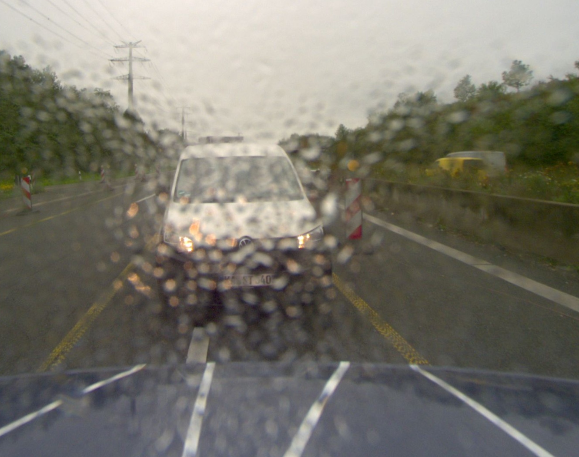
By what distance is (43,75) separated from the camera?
57622mm

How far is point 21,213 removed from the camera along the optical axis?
11121 millimetres

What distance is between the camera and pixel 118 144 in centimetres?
5562

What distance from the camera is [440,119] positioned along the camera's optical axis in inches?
2908

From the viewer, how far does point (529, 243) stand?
6907 millimetres

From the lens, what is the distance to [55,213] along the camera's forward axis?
12.2 meters

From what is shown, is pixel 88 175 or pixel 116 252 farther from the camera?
pixel 88 175

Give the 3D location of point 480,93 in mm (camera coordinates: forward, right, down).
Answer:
(74719, 32390, -24168)

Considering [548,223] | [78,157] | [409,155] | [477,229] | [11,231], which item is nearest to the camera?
[548,223]

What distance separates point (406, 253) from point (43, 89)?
6550 cm

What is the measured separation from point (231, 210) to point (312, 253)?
0.99 m

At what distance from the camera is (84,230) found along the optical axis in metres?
9.14

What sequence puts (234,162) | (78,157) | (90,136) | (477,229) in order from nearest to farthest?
1. (234,162)
2. (477,229)
3. (78,157)
4. (90,136)

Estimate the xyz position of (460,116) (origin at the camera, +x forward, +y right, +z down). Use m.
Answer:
(65.42, 25.29, -17.55)

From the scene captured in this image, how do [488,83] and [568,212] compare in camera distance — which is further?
[488,83]

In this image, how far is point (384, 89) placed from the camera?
645cm

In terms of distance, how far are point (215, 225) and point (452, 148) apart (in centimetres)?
6399

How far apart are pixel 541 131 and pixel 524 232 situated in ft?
173

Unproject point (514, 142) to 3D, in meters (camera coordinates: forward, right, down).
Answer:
(52.59, 25.87, -10.71)

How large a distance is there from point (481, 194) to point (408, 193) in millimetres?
2056

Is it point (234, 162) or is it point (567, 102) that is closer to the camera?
point (234, 162)

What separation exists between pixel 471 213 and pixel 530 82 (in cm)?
7993

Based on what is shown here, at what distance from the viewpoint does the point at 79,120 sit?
49.9 metres
